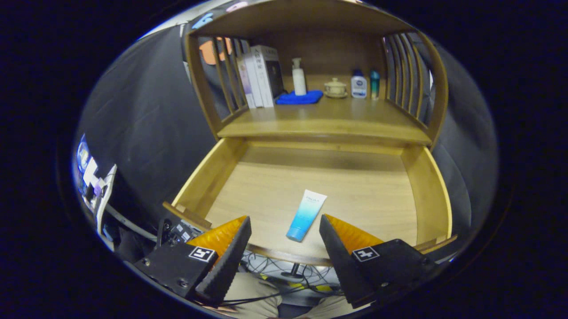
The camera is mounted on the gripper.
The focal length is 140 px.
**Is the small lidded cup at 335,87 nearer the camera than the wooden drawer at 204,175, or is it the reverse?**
The wooden drawer.

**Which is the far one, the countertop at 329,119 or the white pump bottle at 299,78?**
The white pump bottle.

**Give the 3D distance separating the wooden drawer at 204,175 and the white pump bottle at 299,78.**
47.8 cm.

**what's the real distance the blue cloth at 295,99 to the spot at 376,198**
41.4 cm.

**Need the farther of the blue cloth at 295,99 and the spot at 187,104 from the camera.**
The spot at 187,104.

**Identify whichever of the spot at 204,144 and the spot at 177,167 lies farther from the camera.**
The spot at 204,144.

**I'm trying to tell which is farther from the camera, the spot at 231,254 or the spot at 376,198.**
The spot at 376,198.

